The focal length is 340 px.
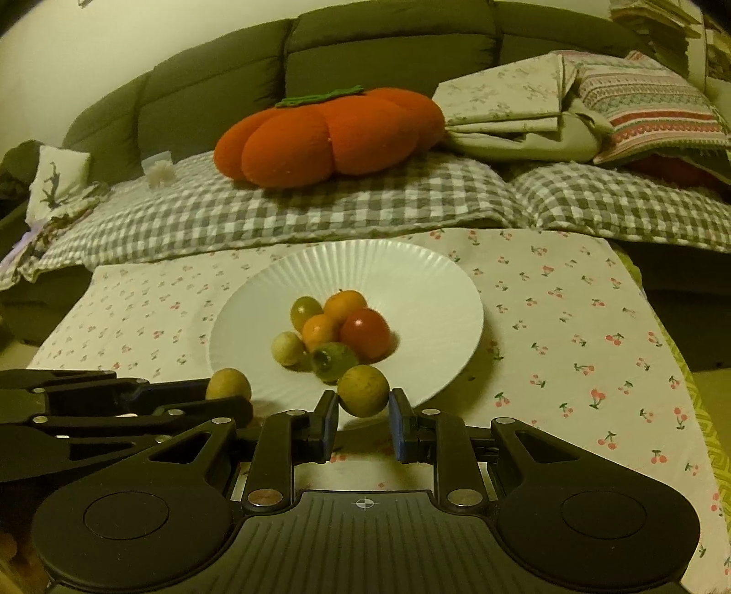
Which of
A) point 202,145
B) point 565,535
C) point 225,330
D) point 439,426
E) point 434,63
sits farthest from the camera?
point 202,145

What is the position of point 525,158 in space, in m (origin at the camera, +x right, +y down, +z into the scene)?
(0.261, -0.260, 0.476)

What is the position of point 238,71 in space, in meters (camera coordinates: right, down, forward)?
(-0.380, -0.725, 0.761)

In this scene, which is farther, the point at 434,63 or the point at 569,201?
the point at 434,63

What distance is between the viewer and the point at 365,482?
18.8 centimetres

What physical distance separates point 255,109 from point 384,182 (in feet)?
2.106

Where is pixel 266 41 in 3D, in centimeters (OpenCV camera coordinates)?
(-29.8, -81.9, 73.6)

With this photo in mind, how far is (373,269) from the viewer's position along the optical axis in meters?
0.319

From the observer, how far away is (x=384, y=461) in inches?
7.79

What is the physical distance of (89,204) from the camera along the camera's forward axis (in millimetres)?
749

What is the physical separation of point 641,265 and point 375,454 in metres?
0.455

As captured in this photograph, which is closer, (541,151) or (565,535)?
(565,535)

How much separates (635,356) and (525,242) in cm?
17.7

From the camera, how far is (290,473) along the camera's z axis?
2.62 inches

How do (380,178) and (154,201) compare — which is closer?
(380,178)

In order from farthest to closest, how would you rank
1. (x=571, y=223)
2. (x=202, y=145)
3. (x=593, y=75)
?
(x=202, y=145), (x=593, y=75), (x=571, y=223)

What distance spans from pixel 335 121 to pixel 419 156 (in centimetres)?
16.6

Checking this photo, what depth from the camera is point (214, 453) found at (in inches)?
2.78

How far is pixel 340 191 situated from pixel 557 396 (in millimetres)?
355

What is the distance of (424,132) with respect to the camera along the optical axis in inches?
16.51

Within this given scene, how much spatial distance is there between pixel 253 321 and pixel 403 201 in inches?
9.36

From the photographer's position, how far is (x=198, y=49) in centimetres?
77.0

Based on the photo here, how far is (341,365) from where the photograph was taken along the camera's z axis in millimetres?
226
